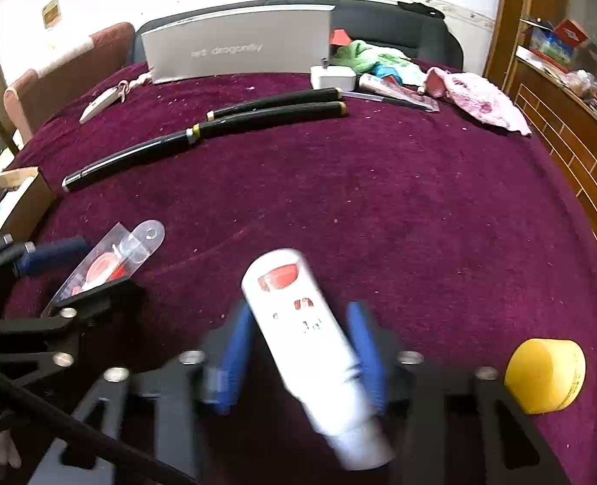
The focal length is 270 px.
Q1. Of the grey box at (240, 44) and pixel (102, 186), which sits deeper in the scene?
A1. the grey box at (240, 44)

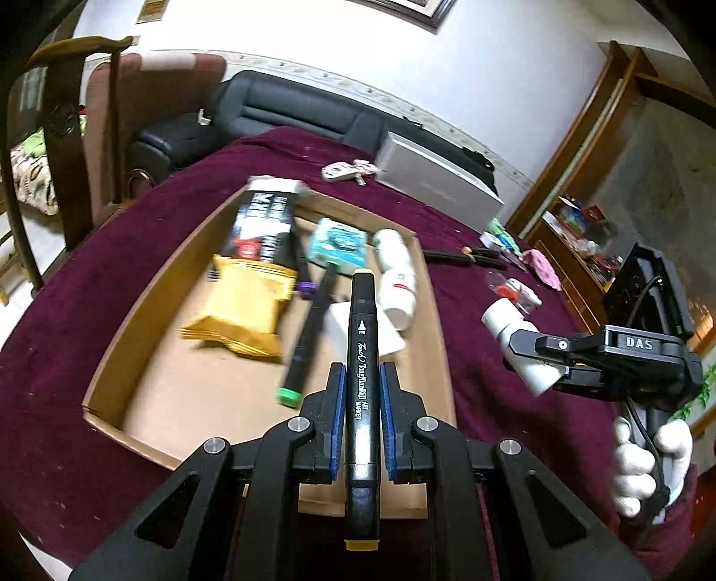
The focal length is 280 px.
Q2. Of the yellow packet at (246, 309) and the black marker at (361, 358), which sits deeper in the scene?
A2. the yellow packet

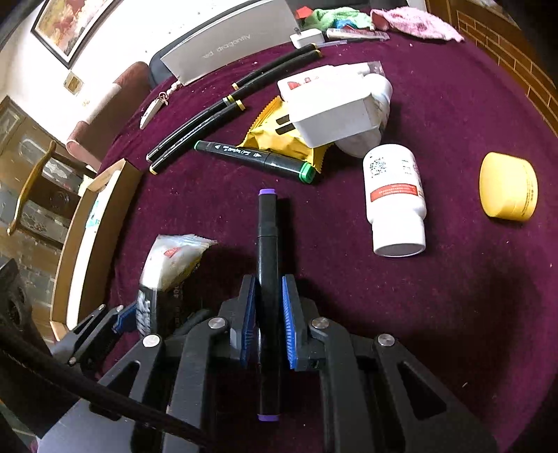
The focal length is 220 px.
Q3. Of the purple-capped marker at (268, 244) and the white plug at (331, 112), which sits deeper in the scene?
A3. the purple-capped marker

